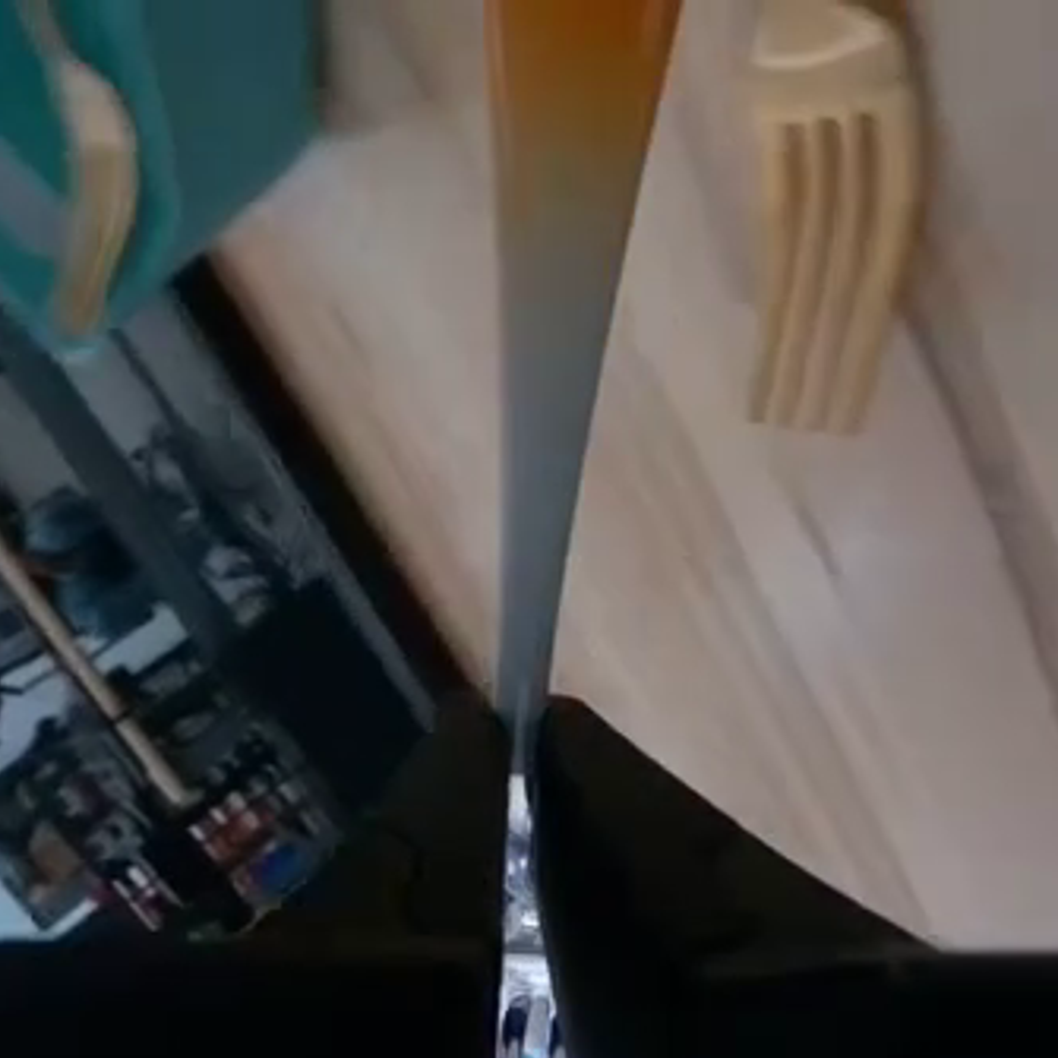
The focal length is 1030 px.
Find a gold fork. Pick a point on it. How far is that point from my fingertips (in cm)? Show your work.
Where the fingertips would meet: pixel (533, 756), depth ≈ 11.0 cm
Gold fork: pixel (829, 58), depth ≈ 13.8 cm
Ahead = object depth - fingertip depth = 13.8 - 11.0 = 2.8 cm
Right of the fingertips ≈ 4.3 cm
Down from the fingertips ≈ -9.0 cm
Straight-line distance = √(ahead² + right² + down²) = √(2.8² + 4.3² + (-9.0)²) = 10.4 cm
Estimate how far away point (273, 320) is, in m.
0.336
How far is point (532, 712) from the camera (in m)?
0.099
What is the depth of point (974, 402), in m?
0.153
